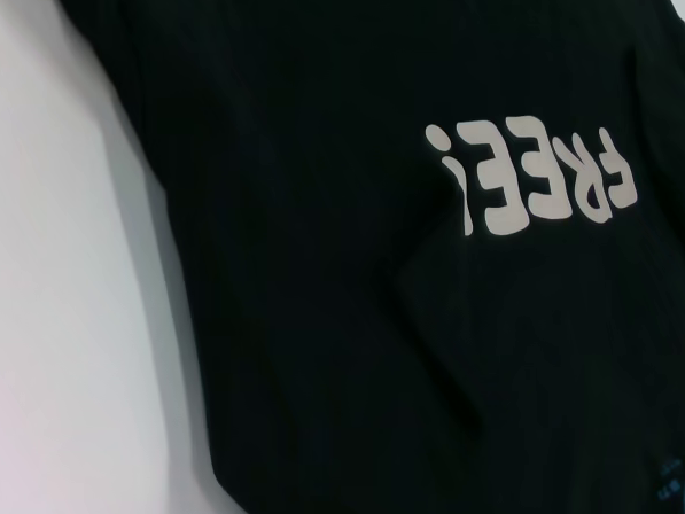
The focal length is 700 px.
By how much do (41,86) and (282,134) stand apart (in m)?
0.075

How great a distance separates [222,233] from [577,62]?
0.928 feet

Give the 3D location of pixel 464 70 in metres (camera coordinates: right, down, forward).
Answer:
(0.056, -0.087, 0.329)

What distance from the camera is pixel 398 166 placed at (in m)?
0.267

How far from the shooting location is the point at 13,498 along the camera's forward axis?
158 millimetres

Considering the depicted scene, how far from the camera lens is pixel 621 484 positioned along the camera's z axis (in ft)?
0.989

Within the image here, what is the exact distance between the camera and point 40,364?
17.1 centimetres

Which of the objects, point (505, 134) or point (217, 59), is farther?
point (505, 134)

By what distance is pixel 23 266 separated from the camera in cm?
17.6

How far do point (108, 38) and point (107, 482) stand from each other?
0.406 feet

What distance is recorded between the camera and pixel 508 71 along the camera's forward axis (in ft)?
1.162

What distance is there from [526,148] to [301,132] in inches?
5.62

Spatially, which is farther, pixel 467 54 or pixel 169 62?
pixel 467 54

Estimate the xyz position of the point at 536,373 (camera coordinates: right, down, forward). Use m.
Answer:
(0.079, 0.048, 0.287)

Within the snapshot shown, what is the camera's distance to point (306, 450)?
0.200 m

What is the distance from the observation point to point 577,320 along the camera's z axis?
12.66 inches

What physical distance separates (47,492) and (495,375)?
0.164 m

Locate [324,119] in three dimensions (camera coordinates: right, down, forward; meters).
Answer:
(-0.007, -0.050, 0.253)

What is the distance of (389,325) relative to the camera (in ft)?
0.771

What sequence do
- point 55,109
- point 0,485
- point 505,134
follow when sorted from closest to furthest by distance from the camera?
1. point 0,485
2. point 55,109
3. point 505,134

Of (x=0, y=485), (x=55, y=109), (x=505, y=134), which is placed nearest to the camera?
(x=0, y=485)

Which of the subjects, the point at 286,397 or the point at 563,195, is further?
the point at 563,195
